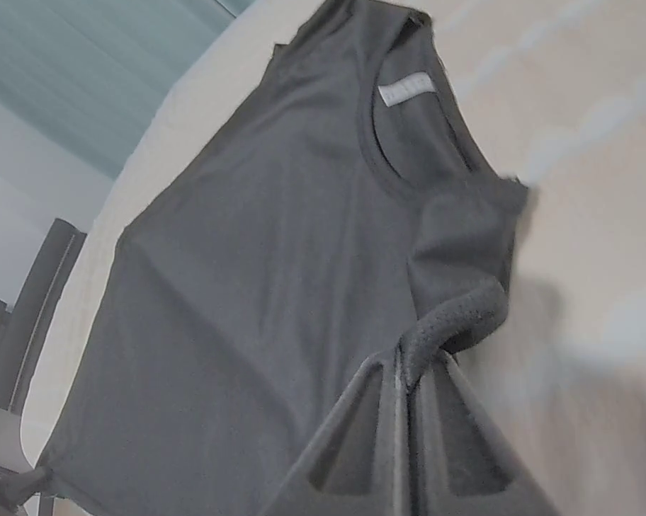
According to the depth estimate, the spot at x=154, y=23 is 153.7 cm from the camera.
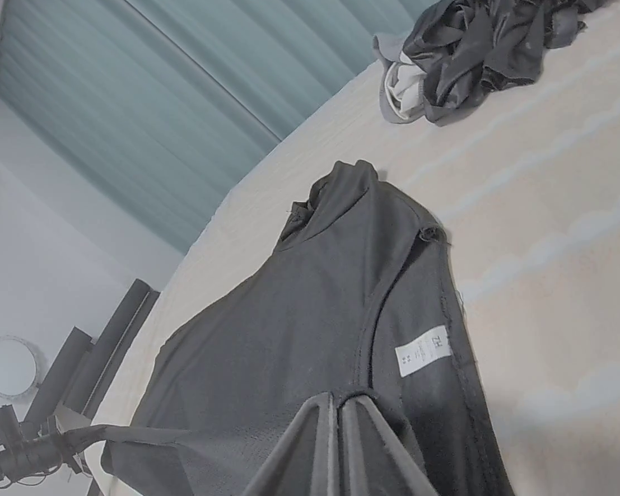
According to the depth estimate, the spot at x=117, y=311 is 212.7 cm from the camera.
